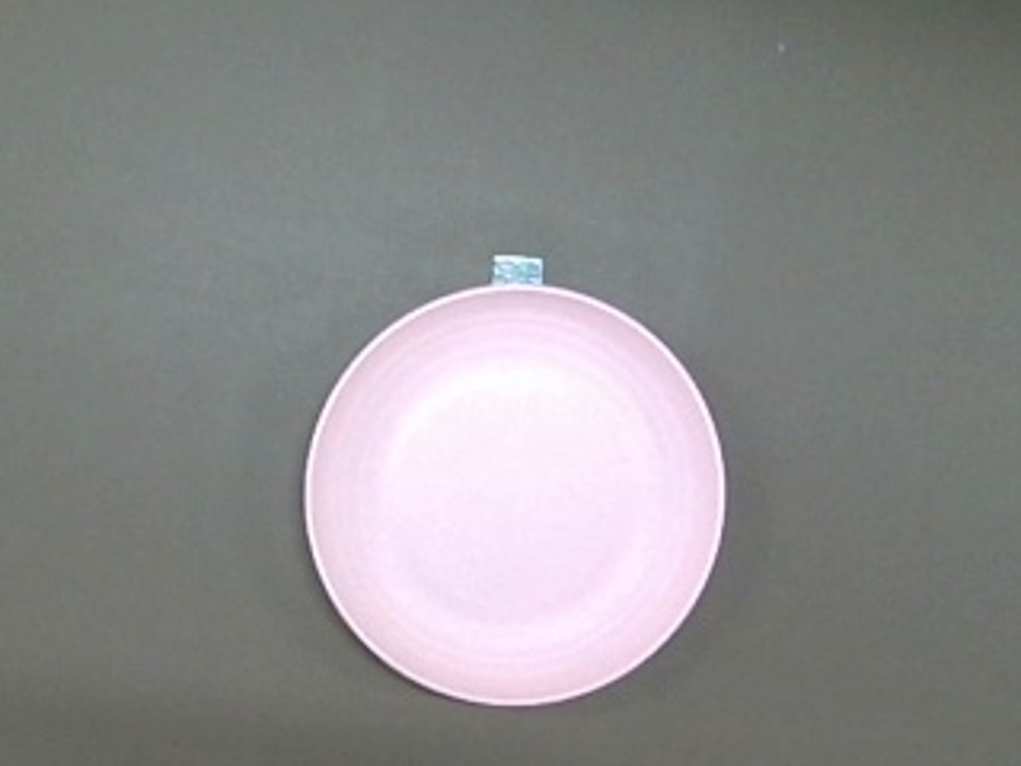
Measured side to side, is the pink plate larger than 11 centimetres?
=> Yep.
